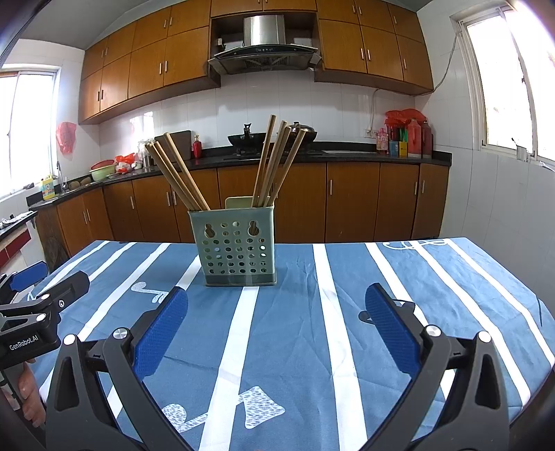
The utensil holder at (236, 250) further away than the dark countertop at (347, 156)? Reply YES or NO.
NO
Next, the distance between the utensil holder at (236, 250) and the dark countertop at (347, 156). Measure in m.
1.310 m
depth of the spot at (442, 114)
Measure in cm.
130.2 cm
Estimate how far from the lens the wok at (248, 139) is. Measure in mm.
1488 mm
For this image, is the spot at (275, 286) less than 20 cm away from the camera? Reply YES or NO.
NO
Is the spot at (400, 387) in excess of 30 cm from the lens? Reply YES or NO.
NO
